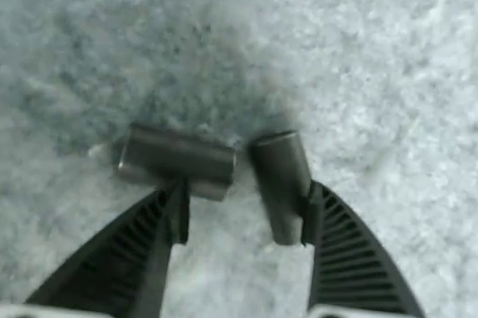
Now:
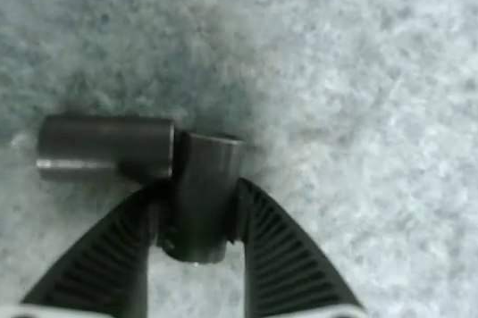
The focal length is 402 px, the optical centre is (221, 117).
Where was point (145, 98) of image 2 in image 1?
[203, 120]
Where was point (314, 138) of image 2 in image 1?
[343, 165]
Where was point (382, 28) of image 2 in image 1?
[404, 74]
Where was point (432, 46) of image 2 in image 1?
[445, 92]
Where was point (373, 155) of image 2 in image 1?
[393, 185]
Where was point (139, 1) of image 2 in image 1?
[206, 37]
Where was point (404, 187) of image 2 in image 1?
[418, 214]
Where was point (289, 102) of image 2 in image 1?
[324, 132]
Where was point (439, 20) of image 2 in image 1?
[451, 70]
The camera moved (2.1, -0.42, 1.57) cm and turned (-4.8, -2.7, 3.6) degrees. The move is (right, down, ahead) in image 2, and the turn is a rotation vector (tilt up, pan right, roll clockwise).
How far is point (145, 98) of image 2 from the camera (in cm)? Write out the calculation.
In image 1: (203, 120)
Lens distortion: small
With the camera's turn undone = (203, 120) rotated by (4.8, 2.7, -3.6) degrees = (221, 87)
Disparity in x = 221 − 145 = 76 px
Pixels from centre = 221 − 221 = 0 px
Depth = (focal length × move right − pixels from centre × move ahead) / disparity = (402 × 2.1 − 0 × 1.57) / 76 = (844.2 − 0) / 76 = 844.2 / 76 = 11.1 cm
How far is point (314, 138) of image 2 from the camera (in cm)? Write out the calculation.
In image 1: (343, 165)
Lens distortion: small
With the camera's turn undone = (343, 165) rotated by (4.8, 2.7, -3.6) degrees = (365, 123)
Disparity in x = 365 − 314 = 51 px
Pixels from centre = 365 − 221 = 144 px
Depth = (focal length × move right − pixels from centre × move ahead) / disparity = (402 × 2.1 − 144 × 1.57) / 51 = (844.2 − 226.08) / 51 = 618.12 / 51 = 12.1 cm
